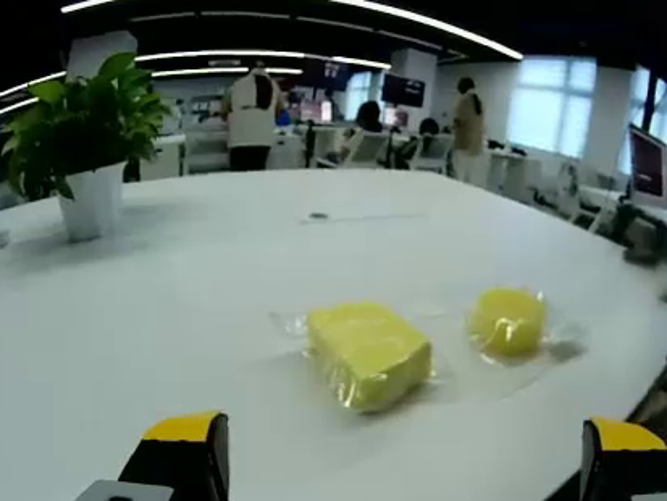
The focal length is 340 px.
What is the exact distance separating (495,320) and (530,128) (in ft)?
16.953

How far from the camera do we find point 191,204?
0.746 meters

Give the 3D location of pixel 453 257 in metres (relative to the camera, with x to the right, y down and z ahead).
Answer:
(0.189, 0.011, 0.519)

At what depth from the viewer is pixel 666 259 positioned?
550mm

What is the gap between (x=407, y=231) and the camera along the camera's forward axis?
0.625 m

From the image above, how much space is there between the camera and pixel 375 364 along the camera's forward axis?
0.744 ft

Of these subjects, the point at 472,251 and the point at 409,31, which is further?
the point at 409,31

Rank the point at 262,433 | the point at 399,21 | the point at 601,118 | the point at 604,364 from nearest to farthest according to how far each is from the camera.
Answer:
the point at 262,433
the point at 604,364
the point at 601,118
the point at 399,21

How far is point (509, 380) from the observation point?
0.843 feet

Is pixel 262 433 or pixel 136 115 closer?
pixel 262 433

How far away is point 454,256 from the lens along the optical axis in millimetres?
525

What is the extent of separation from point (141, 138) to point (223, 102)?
7.707 ft

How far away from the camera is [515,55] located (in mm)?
4124

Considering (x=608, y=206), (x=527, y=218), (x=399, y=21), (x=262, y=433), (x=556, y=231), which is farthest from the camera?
(x=399, y=21)

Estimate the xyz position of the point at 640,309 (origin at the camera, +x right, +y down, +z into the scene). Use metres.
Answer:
(0.462, 0.090, 0.360)

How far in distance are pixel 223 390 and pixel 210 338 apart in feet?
0.236

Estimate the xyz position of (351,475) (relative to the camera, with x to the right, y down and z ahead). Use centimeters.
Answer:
(0.4, 14.1, 18.2)

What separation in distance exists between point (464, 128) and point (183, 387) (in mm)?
3712

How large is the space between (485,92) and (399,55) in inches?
68.29

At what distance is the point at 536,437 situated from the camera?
0.639 ft

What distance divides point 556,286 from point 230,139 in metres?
2.704

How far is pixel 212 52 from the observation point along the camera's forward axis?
5.179 meters

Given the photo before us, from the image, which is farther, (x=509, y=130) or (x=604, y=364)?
(x=509, y=130)
